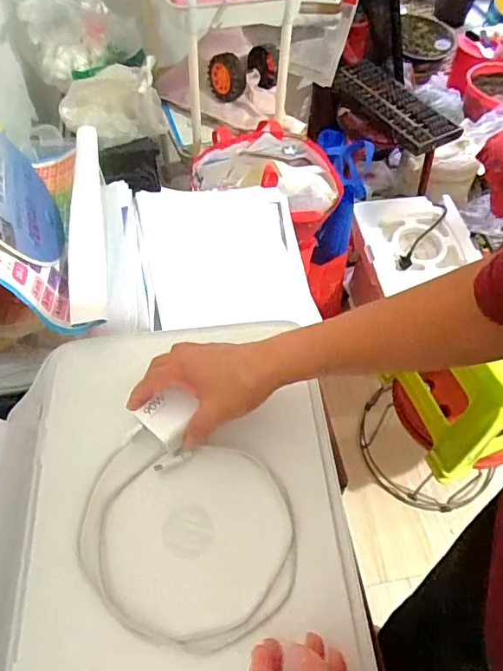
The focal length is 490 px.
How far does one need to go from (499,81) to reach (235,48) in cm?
134.2

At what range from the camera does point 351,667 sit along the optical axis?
378 millimetres

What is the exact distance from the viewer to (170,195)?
818 mm

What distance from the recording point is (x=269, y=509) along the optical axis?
0.43 meters

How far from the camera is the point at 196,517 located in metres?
0.43

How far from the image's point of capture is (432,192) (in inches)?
66.87

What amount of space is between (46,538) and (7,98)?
3.052 ft

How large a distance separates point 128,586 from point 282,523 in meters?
0.13

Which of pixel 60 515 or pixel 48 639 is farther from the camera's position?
pixel 60 515

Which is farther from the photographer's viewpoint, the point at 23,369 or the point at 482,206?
the point at 482,206

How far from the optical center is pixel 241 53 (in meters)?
1.16

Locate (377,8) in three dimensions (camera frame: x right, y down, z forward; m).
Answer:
(0.512, -1.325, 1.917)

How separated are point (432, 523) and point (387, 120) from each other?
3.594ft

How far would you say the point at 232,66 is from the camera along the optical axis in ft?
3.33

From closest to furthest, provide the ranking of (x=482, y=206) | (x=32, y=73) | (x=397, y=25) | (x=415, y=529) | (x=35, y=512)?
(x=35, y=512) < (x=32, y=73) < (x=415, y=529) < (x=482, y=206) < (x=397, y=25)

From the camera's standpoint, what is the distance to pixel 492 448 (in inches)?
39.06

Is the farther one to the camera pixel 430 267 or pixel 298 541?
pixel 430 267

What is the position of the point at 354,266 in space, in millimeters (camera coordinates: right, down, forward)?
(352, -236, 1661)

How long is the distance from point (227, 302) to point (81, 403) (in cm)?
33.9

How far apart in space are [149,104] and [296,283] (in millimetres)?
459

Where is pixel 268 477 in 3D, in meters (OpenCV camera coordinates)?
(0.015, 0.124, 0.440)

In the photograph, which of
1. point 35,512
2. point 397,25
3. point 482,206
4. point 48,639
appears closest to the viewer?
point 48,639

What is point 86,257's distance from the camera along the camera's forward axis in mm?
556
